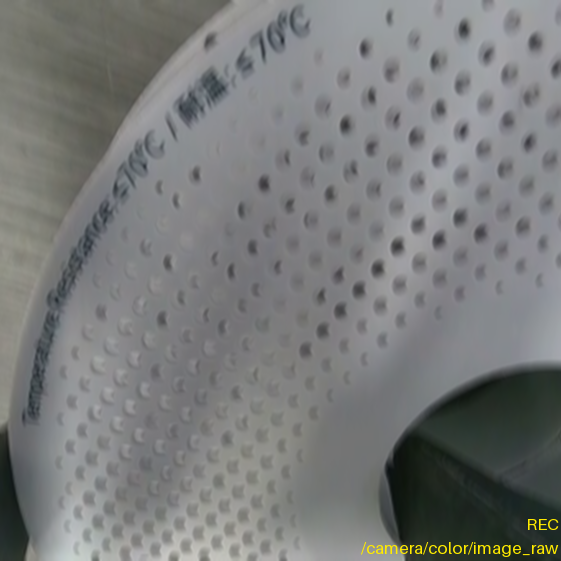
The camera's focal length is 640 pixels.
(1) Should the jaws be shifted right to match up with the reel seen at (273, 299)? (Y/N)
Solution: Y
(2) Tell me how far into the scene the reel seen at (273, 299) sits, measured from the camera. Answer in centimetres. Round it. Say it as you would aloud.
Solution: ten centimetres
